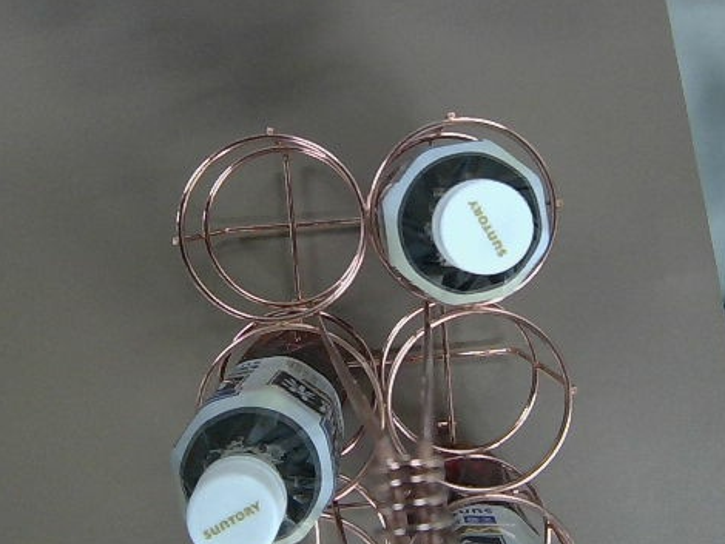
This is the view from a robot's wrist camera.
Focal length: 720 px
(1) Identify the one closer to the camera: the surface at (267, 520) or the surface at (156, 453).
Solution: surface at (267, 520)
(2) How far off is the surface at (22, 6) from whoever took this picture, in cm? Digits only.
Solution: 42
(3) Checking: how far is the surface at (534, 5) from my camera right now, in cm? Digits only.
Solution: 42
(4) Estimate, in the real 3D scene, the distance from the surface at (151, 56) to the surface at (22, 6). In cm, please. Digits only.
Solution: 8
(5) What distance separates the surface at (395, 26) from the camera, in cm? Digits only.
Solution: 42
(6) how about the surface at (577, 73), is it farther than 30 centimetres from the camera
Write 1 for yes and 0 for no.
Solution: 1
